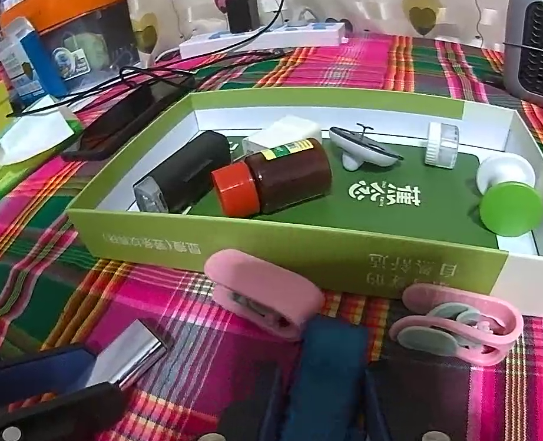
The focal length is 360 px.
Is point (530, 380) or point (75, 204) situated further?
point (75, 204)

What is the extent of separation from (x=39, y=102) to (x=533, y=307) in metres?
0.465

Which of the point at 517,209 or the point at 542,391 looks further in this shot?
the point at 517,209

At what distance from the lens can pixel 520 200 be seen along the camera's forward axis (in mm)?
139

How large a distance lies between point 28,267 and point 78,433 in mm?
146

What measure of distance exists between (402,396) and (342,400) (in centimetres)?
2.0

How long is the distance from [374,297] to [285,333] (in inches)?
1.62

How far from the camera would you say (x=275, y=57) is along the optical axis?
1.443ft

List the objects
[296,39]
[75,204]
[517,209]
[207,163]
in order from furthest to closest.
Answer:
[296,39], [207,163], [75,204], [517,209]

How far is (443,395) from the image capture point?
0.347ft

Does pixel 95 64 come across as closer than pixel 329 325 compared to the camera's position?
No

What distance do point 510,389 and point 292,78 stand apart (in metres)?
0.343

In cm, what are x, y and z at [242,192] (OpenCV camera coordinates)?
(-1.4, -1.3, 17.0)

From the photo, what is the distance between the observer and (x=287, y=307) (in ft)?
0.408

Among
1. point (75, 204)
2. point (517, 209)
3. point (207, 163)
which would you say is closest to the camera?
point (517, 209)

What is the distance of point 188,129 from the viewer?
0.273 meters

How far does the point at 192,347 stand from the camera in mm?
138

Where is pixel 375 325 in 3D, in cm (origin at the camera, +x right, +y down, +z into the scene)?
(4.0, 4.1, 13.3)

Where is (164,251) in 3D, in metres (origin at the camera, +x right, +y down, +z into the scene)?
(-0.050, 0.013, 0.163)

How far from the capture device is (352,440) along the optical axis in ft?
0.306

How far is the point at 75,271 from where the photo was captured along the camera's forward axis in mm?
186

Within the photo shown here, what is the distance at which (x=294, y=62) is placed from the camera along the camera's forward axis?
1.348 ft

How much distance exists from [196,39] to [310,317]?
55.0cm
